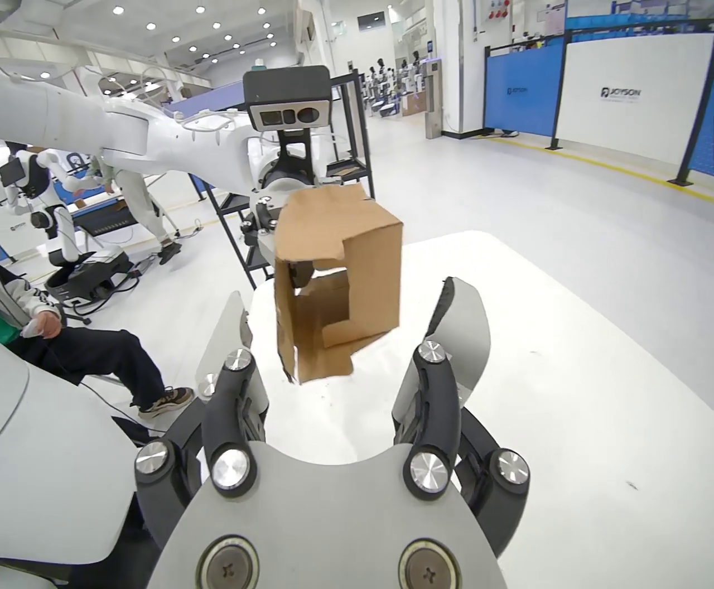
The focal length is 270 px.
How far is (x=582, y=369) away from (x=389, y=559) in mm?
426

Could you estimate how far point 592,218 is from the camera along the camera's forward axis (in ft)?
5.628

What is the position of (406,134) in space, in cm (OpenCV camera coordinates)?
(125.8, -288.3, 469.4)

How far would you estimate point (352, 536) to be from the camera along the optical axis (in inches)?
2.00

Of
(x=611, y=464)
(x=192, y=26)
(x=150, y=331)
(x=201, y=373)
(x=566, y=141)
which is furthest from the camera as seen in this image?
(x=192, y=26)

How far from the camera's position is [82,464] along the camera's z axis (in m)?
0.291

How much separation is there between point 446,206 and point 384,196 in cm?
72.6

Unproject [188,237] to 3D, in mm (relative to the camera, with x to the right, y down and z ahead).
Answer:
(-1710, -651, 3137)

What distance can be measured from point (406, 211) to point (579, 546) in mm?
2421

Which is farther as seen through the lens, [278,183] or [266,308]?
[266,308]

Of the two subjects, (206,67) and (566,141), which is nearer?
(566,141)

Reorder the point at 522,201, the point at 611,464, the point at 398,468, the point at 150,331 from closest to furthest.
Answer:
the point at 398,468
the point at 611,464
the point at 150,331
the point at 522,201

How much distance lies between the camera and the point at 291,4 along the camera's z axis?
429.9 cm

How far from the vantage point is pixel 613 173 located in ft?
6.948

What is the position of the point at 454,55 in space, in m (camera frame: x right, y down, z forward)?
(1.511, -3.015, 3.125)

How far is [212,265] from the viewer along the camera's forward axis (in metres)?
2.401

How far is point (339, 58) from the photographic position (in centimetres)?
460.9

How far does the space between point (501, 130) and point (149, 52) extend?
5.885 m

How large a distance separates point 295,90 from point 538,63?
4077 mm

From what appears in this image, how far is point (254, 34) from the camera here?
14.556 ft

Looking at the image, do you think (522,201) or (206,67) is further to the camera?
(206,67)

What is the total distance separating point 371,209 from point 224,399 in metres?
0.151

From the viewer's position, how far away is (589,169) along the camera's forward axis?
228.0 cm
